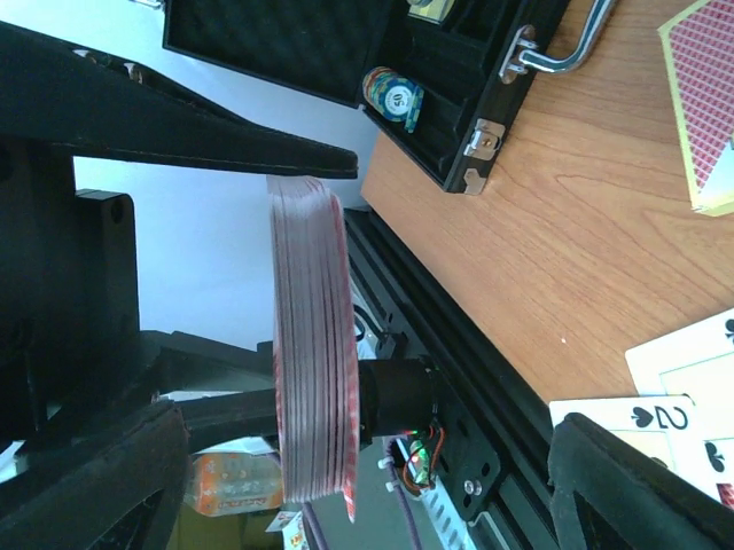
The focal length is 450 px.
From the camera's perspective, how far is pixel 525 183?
0.307 metres

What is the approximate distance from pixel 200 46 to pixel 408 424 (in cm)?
40.9

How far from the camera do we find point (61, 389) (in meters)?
0.118

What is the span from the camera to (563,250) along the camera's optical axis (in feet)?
0.898

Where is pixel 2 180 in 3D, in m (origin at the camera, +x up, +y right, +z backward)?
(0.020, -0.076, -0.093)

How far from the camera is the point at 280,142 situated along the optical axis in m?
0.100

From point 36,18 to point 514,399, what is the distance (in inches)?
20.85

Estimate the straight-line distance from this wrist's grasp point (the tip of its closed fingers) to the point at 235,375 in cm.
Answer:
6.7

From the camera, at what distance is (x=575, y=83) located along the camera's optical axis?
0.275 metres

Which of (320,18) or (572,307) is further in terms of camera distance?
(320,18)

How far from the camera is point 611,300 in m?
0.242

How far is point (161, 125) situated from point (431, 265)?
0.326m

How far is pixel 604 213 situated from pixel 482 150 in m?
0.100

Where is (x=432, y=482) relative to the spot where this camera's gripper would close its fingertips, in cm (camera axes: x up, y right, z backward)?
(-13.5, 5.2, -26.6)

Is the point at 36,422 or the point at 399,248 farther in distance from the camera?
the point at 399,248

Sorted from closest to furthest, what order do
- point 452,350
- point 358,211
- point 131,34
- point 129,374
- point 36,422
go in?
point 36,422 < point 129,374 < point 452,350 < point 131,34 < point 358,211

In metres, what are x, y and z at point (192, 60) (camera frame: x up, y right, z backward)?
(0.223, -0.183, -0.463)

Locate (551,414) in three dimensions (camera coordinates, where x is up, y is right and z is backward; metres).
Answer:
(-0.085, 0.112, -0.272)

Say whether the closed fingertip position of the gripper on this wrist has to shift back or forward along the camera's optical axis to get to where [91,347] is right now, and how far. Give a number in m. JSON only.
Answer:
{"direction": "forward", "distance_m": 0.037}

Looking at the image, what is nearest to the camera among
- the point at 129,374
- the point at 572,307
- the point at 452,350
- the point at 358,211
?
the point at 129,374

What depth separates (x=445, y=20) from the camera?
1.221 feet

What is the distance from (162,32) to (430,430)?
455 millimetres

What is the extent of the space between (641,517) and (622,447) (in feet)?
0.044

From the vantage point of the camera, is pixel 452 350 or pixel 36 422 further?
pixel 452 350

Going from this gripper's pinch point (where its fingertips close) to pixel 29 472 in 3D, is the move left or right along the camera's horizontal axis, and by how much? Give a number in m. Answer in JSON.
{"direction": "left", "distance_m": 0.047}

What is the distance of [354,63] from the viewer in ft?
1.560

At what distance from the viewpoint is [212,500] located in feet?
2.153
